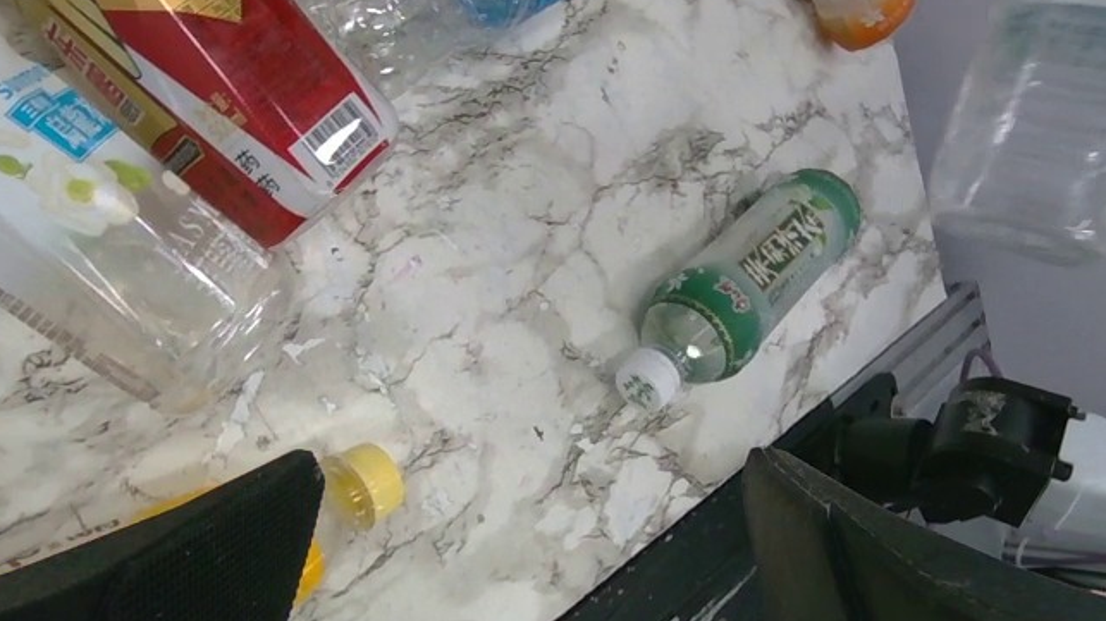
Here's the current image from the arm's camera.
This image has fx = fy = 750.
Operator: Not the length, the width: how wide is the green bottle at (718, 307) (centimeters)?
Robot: Measured across, the green bottle at (718, 307) comes to 5.6 cm.
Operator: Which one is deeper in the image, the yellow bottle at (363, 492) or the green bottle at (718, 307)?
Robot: Of the green bottle at (718, 307) and the yellow bottle at (363, 492), the more distant from the viewpoint is the green bottle.
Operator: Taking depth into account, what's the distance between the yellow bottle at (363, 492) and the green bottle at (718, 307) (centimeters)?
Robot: In the real scene, the yellow bottle at (363, 492) and the green bottle at (718, 307) are separated by 20.7 cm, point to point.
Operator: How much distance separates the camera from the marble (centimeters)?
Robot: The distance from the camera to the marble comes out to 41.5 cm.
